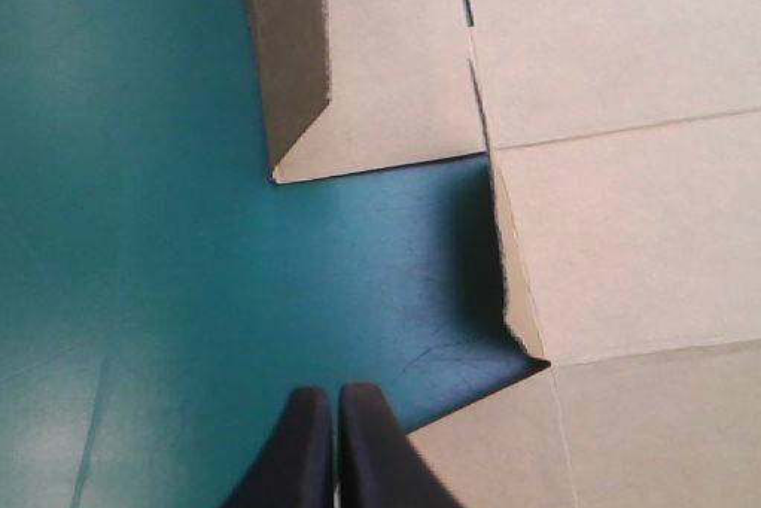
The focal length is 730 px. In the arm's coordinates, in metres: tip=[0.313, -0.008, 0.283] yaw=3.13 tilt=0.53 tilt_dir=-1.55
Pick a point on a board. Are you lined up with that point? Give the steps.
Board: at (632, 222)
Spot straight below the gripper: (343, 393)
Error right in the picture ≈ 0.129 m
Error up in the picture ≈ 0.072 m
Picture right, in the arm's axes = (cos(yaw), sin(yaw)) = (cos(3.13), sin(3.13)) = (-1.000, 0.012)
Picture up, in the arm's axes = (-sin(yaw), cos(yaw)) = (-0.012, -1.000)
Move = error right × picture right + error up × picture up = 0.129 × (-1.000, 0.012) + 0.072 × (-0.012, -1.000) = (-0.130, -0.070) m
New position = tip + move = (0.313, -0.008) + (-0.130, -0.070) = (0.183, -0.078) m
Length of the move = √((-0.130)² + (-0.070)²) = 0.148 m
Lined up (within 0.02 m)? 0.148 ≥ 0.02, so no
